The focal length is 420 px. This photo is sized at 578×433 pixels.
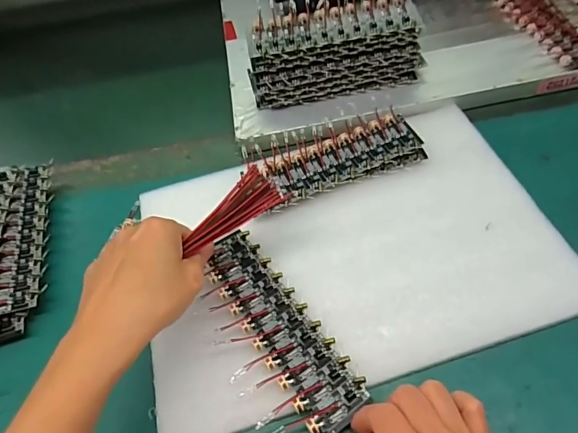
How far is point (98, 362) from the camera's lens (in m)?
0.214

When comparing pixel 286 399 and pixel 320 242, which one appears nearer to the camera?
pixel 286 399

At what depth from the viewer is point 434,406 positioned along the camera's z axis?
0.776 feet

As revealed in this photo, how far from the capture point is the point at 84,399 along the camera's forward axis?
0.695 feet

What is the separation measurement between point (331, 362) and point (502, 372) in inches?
4.48

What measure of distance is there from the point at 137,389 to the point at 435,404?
0.191m

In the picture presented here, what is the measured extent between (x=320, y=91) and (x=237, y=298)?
0.222 metres

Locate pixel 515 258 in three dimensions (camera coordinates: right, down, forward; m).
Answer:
(0.170, 0.031, 0.310)

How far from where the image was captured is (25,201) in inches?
15.50

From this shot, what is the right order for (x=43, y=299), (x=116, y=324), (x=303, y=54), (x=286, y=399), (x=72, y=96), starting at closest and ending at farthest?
(x=116, y=324) < (x=286, y=399) < (x=43, y=299) < (x=303, y=54) < (x=72, y=96)

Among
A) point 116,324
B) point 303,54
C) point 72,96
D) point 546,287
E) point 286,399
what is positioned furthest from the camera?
point 72,96

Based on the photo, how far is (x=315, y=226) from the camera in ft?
1.121

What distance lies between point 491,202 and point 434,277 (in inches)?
3.41

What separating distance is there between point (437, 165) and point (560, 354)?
0.560 feet

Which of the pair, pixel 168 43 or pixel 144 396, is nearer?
pixel 144 396

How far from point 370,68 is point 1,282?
1.221ft

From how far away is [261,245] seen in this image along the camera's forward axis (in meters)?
0.338

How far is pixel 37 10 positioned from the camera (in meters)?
0.668

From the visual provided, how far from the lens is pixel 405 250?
0.328 metres

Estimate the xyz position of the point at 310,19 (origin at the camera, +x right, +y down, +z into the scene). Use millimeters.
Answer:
(22, -195, 409)

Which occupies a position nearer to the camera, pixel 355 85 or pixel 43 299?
pixel 43 299

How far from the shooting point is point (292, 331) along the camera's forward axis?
0.294m

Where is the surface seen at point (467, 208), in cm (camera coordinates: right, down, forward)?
(14.8, -0.7, 34.1)
